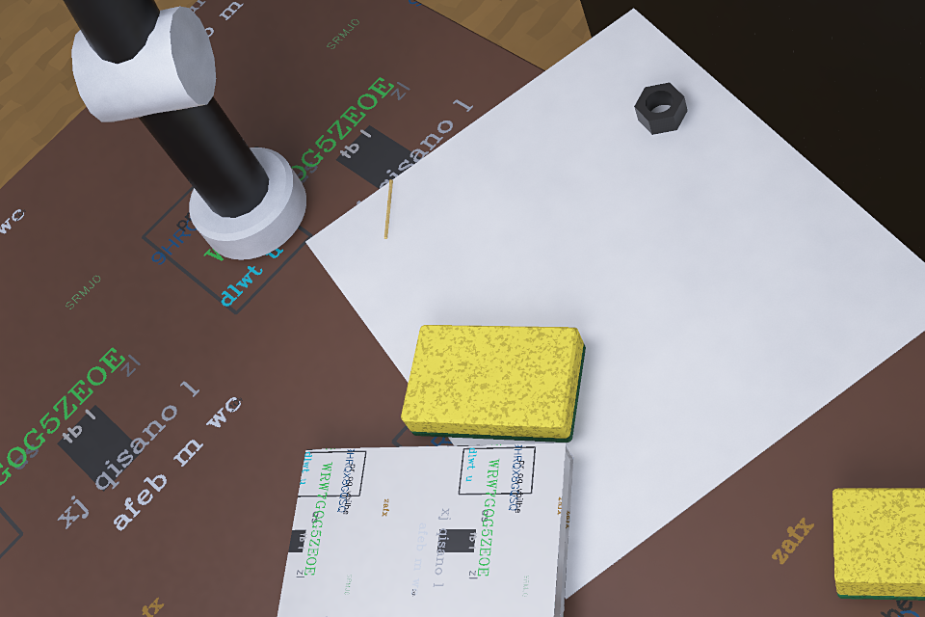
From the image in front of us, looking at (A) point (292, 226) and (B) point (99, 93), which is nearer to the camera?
(B) point (99, 93)

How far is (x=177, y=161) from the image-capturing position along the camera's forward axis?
0.949 m

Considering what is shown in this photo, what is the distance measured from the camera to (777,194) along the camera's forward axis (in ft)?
3.007

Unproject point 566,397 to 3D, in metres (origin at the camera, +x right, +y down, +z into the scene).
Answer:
(0.067, 0.058, 0.855)

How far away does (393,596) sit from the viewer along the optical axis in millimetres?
822

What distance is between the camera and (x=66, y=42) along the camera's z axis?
234.3 centimetres

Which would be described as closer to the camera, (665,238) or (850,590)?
(850,590)

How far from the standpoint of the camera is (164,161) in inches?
43.48

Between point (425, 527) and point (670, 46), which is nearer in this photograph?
point (425, 527)

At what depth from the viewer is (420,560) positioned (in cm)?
82.8

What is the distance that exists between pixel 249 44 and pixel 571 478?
51.6 cm

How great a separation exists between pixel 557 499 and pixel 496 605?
76 mm

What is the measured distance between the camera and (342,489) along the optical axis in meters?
0.870

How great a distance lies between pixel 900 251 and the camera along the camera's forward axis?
868mm

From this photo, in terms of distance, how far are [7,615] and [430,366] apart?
1.138 ft

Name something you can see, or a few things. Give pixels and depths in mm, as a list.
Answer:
- nut (656, 99): 978 mm

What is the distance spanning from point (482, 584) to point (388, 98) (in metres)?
0.432

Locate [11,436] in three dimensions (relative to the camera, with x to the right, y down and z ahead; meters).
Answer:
(-0.344, 0.097, 1.005)
